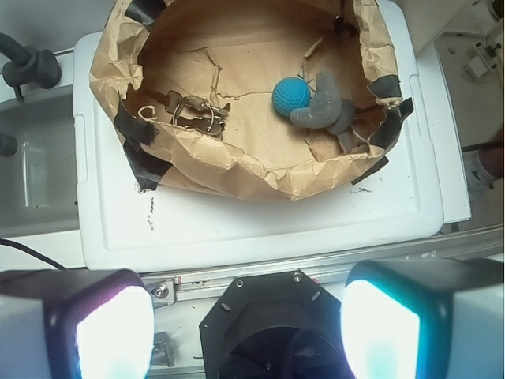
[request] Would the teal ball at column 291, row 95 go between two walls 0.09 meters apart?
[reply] yes
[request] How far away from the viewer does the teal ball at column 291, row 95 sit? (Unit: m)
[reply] 0.269 meters
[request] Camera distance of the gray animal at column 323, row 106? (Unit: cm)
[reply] 25.7 centimeters
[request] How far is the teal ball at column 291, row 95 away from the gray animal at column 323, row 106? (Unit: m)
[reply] 0.036 meters
